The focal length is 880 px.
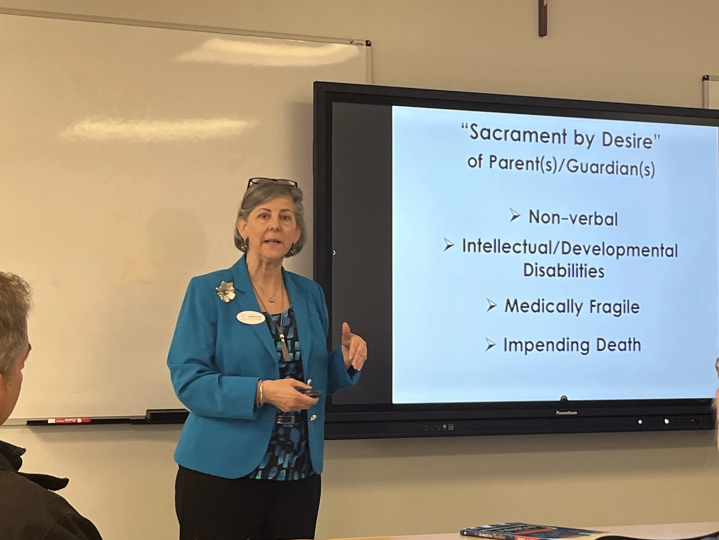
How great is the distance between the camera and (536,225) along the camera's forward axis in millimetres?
3803

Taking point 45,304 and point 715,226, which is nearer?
point 45,304

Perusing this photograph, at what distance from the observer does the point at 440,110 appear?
3.68 m

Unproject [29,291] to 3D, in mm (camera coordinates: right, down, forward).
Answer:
(-605, 40, 1616)

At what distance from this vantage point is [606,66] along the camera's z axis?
4024 millimetres

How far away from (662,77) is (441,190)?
127 centimetres

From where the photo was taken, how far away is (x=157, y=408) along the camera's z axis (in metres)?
3.37

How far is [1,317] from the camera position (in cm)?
146

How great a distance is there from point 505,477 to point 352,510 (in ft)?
2.24

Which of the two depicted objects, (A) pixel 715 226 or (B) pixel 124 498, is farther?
(A) pixel 715 226

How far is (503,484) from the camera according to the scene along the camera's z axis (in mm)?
3762

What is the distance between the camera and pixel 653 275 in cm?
392

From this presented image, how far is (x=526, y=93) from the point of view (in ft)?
12.8

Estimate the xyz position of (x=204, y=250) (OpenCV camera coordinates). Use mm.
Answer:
(-608, -75, 3462)

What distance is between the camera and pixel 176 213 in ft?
11.3

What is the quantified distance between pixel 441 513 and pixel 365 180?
4.64 feet

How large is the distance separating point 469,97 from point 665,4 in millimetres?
1183

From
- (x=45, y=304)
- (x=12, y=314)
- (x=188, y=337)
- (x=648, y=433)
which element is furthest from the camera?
(x=648, y=433)

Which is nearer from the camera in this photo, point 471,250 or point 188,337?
point 188,337

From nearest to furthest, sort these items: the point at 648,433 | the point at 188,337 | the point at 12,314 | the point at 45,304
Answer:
the point at 12,314 < the point at 188,337 < the point at 45,304 < the point at 648,433

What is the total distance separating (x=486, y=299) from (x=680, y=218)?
99 centimetres

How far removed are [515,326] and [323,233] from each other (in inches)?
36.7

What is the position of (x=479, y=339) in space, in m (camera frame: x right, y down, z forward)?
(0.50, 0.29, 3.70)
